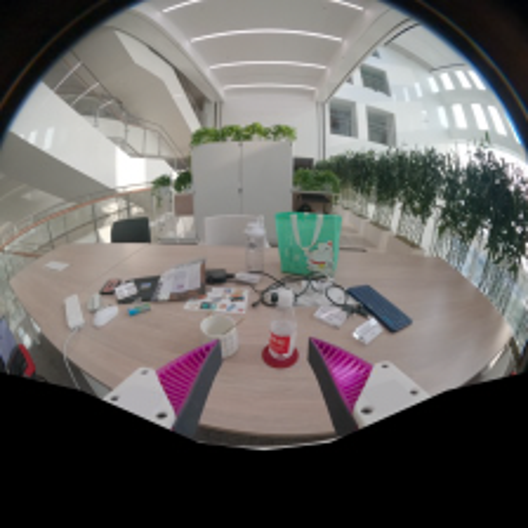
Wider than 40 centimeters? I mean the green bag at (309, 243). (Y/N)
Answer:
N
